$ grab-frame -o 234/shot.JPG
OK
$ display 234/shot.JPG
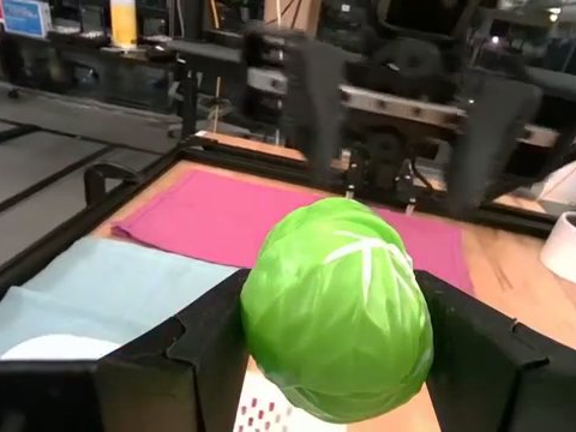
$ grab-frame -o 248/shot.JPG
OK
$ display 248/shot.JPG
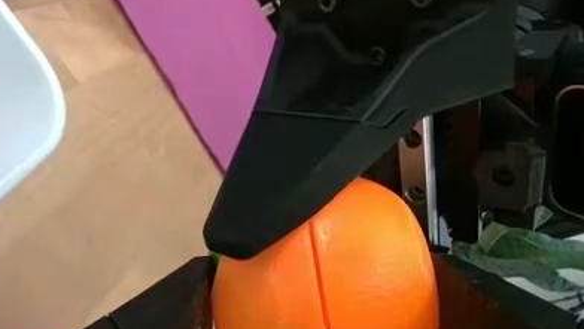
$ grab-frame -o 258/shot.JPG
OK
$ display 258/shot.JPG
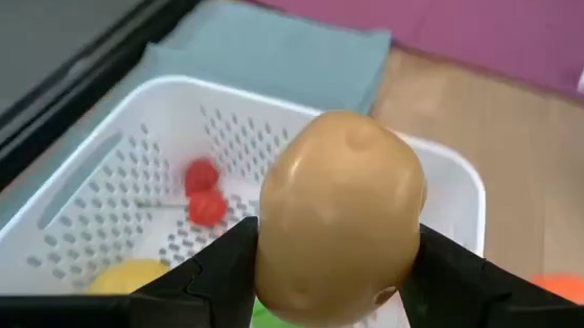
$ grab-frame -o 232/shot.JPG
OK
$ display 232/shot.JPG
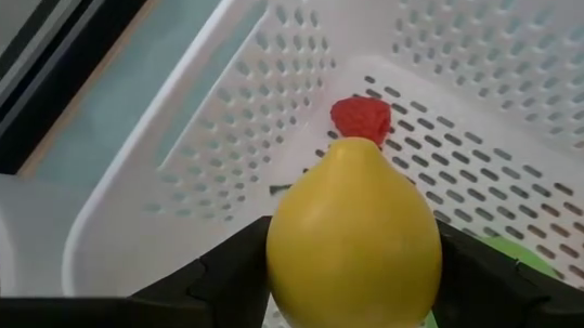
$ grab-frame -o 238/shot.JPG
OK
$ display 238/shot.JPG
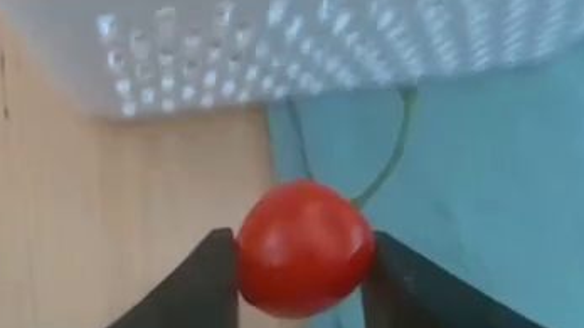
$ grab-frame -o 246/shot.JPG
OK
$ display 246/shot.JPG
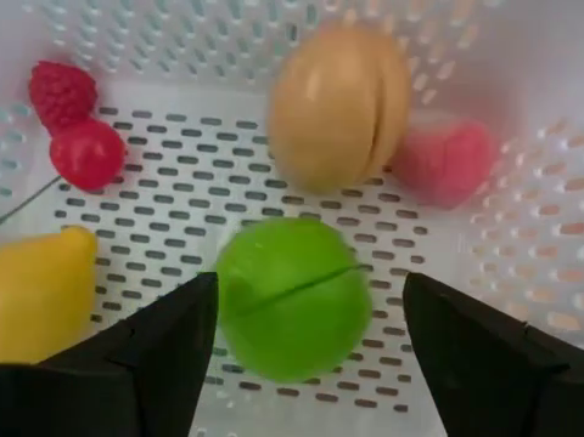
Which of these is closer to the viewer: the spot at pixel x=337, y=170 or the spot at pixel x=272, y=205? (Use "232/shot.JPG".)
The spot at pixel x=337, y=170.
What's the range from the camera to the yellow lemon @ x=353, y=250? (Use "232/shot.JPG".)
0.07 metres.
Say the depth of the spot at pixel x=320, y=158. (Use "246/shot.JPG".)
0.12 metres.
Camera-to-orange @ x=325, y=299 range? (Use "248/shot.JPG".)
0.09 metres.
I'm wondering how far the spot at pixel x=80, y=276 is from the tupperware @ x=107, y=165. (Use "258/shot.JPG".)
0.06 metres.
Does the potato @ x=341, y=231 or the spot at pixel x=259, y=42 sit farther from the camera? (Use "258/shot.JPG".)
The spot at pixel x=259, y=42.
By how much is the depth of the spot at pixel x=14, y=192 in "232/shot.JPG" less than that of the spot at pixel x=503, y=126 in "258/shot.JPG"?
0.16 metres.
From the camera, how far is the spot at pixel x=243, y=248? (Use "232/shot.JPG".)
0.08 metres.
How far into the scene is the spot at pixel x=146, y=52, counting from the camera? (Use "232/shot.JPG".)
0.21 metres.
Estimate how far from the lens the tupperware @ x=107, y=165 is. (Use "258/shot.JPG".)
0.18 metres.
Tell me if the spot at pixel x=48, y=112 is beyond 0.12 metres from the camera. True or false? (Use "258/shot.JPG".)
True.
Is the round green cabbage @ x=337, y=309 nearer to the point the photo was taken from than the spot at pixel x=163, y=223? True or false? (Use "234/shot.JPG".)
True.
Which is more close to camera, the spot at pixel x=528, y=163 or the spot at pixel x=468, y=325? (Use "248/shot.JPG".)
The spot at pixel x=468, y=325.
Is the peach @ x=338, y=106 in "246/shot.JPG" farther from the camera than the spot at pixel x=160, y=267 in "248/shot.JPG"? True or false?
False.
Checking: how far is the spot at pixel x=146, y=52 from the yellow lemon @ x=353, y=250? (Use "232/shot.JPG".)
0.19 metres.
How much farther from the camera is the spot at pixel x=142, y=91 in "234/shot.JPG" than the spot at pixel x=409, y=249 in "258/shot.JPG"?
3.37 metres.
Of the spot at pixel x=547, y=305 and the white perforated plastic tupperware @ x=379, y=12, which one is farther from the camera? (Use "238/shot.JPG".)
The spot at pixel x=547, y=305.
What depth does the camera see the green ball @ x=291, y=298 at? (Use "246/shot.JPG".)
0.11 metres.
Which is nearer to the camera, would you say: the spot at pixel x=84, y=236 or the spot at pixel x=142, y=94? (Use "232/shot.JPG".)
The spot at pixel x=84, y=236.
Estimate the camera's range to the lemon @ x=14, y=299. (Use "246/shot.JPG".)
0.12 metres.
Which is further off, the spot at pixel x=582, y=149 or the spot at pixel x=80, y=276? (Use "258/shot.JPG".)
The spot at pixel x=582, y=149.
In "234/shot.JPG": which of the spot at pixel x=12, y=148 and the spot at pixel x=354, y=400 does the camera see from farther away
The spot at pixel x=12, y=148.
